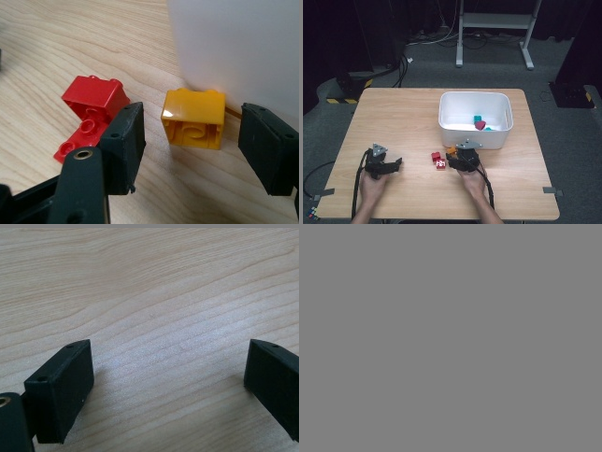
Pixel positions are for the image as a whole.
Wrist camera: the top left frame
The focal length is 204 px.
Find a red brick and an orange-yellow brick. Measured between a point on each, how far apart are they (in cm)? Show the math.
Red brick: at (92, 109), depth ≈ 12.3 cm
Orange-yellow brick: at (193, 119), depth ≈ 10.3 cm
Gap across the image ≈ 6.0 cm
Depth gap = 12.3 - 10.3 = 2.0 cm
Total distance = √(gap across the image² + depth gap²) = √(6.0² + 2.0²) = 6.3 cm
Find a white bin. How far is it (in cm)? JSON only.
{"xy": [282, 60], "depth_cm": 7.6}
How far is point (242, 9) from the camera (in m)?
0.071
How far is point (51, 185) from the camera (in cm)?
6.6
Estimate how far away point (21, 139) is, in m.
0.145
